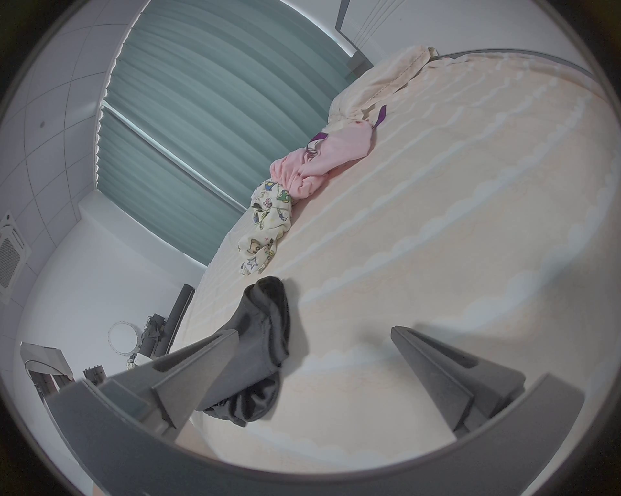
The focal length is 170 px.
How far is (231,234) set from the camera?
134.4 centimetres

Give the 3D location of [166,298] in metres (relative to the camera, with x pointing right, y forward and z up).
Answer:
(-2.195, 2.026, -0.758)

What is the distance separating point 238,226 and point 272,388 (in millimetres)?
1242

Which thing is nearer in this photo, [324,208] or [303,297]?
[303,297]

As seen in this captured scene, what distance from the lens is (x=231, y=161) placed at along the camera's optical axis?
1.47 meters

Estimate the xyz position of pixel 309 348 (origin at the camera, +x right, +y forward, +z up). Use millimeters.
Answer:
(0, 151, -99)

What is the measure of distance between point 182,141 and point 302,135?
4.068ft

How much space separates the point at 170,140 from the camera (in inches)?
48.52

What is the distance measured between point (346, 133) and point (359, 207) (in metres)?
0.21

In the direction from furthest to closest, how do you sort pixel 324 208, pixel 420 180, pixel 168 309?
pixel 168 309
pixel 324 208
pixel 420 180

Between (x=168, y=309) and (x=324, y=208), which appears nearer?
(x=324, y=208)

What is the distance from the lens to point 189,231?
2.12 metres

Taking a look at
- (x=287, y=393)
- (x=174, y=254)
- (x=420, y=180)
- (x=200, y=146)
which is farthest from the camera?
(x=174, y=254)

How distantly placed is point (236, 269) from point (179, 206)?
2.05m

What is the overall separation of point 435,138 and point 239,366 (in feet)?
1.26

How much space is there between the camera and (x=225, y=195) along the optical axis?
67.92 inches

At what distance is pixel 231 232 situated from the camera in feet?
4.60

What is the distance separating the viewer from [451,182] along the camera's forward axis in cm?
12.5

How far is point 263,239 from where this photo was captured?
346 mm

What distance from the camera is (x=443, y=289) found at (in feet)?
0.31

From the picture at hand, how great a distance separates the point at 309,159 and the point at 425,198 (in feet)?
0.97

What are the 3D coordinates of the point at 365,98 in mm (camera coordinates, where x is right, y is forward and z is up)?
(184, 416, 490)

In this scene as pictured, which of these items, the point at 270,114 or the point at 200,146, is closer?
the point at 270,114
